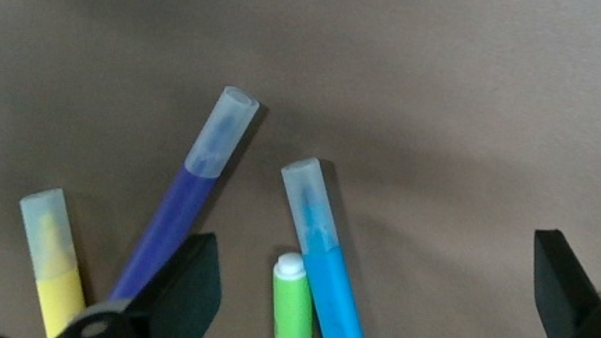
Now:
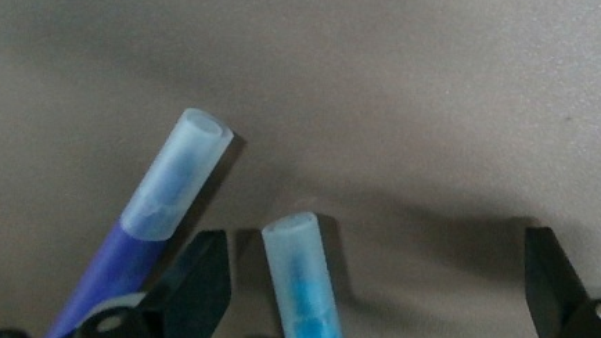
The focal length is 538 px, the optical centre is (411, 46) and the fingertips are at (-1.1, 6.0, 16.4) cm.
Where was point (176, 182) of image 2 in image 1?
[221, 138]
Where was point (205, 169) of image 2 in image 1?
[241, 129]
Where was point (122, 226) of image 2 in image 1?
[186, 167]
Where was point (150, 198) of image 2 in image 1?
[203, 149]
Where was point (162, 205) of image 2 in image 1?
[212, 154]
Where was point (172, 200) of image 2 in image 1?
[218, 150]
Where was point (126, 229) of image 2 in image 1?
[189, 169]
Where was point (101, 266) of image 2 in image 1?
[169, 201]
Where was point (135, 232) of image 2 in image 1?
[195, 171]
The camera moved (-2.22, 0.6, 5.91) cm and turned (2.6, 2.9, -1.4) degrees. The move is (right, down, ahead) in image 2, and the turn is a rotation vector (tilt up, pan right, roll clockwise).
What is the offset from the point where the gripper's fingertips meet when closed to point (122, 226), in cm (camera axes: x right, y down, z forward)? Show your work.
In image 1: (186, 167)
Lens distortion: small
Corrected for the turn = (186, 167) rotated by (-2.6, -2.9, 1.4) degrees = (147, 190)
Shift in y = 190 - 226 = -36 px
Pixels from centre = 190 - 46 = 144 px
Depth = (focal length * move down - pixels from centre * move ahead) / shift = (538 * 0.6 - 144 * 5.91) / (-36) = (322.8 - 851.04) / (-36) = -528.24 / (-36) = 14.7 cm
Right of the camera = (x - centre x) * depth / focal length = (122 - 411) * 14.7 / 538 = -7.9 cm
Down from the camera = (y - centre y) * depth / focal length = (226 - 46) * 14.7 / 538 = 4.9 cm
Offset = (right, down, depth) - fingertips = (-7.9, 4.9, 14.7) - (-1.1, 6.0, 16.4) = (-6.8, -1.1, -1.7) cm
Between the fingers? no
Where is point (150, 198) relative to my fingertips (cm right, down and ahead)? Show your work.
In image 1: (203, 149)
Lens distortion: small
Corrected for the turn = (203, 149) rotated by (-2.6, -2.9, 1.4) degrees = (166, 171)
Shift in y = 171 - 198 = -27 px
Pixels from centre = 171 - 46 = 125 px
Depth = (focal length * move down - pixels from centre * move ahead) / shift = (538 * 0.6 - 125 * 5.91) / (-27) = (322.8 - 738.75) / (-27) = -415.95 / (-27) = 15.4 cm
Right of the camera = (x - centre x) * depth / focal length = (150 - 411) * 15.4 / 538 = -7.5 cm
Down from the camera = (y - centre y) * depth / focal length = (198 - 46) * 15.4 / 538 = 4.4 cm
Offset = (right, down, depth) - fingertips = (-7.5, 4.4, 15.4) - (-1.1, 6.0, 16.4) = (-6.4, -1.6, -1.0) cm
Between the fingers? no
